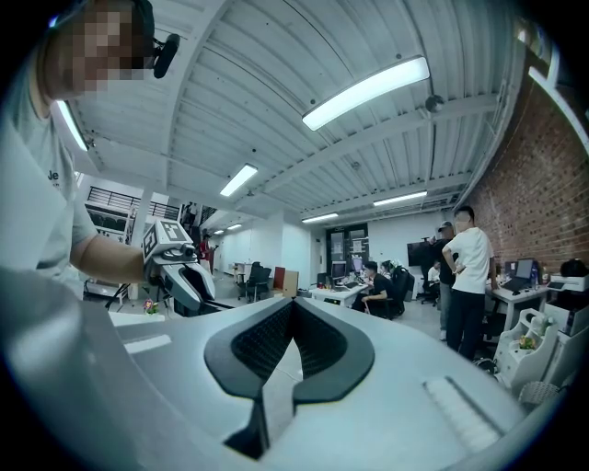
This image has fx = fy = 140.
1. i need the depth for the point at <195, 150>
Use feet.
6.4 feet.
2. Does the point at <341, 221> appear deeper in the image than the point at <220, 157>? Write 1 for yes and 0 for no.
1
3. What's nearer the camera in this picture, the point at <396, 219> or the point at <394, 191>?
The point at <394, 191>.
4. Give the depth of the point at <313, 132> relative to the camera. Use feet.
5.6 feet.
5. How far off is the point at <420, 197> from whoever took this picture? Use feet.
9.5 feet.
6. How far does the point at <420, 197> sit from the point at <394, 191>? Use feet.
2.9 feet.
